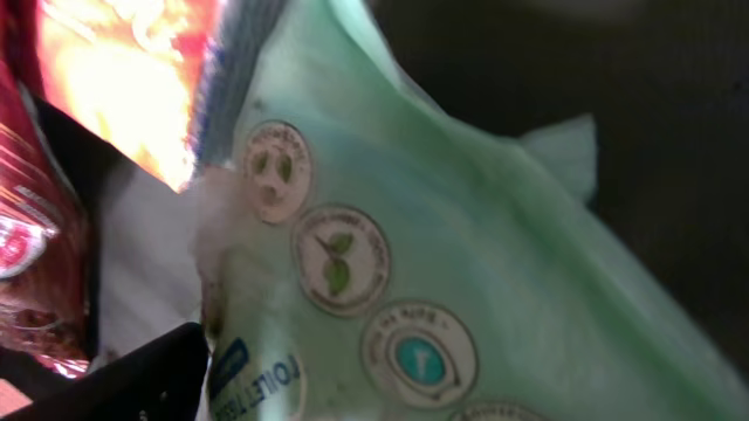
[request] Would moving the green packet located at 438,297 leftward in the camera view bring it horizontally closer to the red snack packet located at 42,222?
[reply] yes
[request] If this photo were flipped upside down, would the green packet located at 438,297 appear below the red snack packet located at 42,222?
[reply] no
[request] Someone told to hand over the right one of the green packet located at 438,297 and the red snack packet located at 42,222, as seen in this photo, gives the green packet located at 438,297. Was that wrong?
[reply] no
